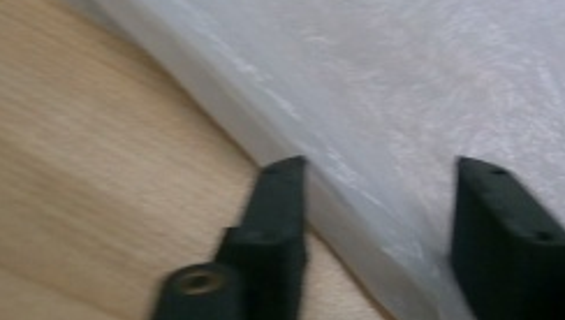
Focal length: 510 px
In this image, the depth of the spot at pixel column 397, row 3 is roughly 14.4 cm.
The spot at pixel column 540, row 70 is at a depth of 13.0 cm.
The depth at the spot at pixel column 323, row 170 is 10.0 cm.
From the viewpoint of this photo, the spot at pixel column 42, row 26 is 14.6 cm away.
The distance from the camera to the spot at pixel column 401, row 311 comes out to 10.2 cm.
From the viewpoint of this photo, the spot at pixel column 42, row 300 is 10.9 cm away.
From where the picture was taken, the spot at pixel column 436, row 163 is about 10.4 cm away.
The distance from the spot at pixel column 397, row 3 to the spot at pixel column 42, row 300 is 11.6 cm.
